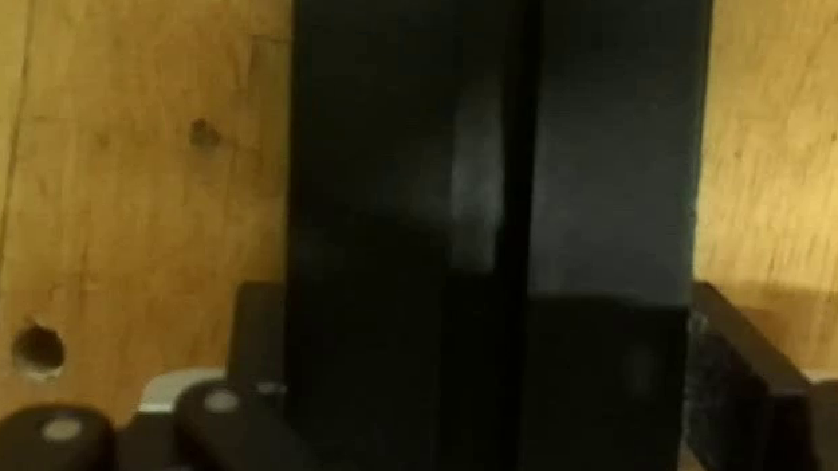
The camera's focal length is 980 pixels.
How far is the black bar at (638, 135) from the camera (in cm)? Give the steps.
Actual size ≈ 2.5 cm
Endpoints: (535, 129), (698, 140)
Apparent size = √((698 - 535)² + (140 - 129)²) = 163 px
Depth = focal length · actual size / apparent size = 980 · 2.5 / 163 = 15.0 cm
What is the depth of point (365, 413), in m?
0.155
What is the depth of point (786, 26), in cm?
16.2
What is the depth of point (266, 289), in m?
0.156
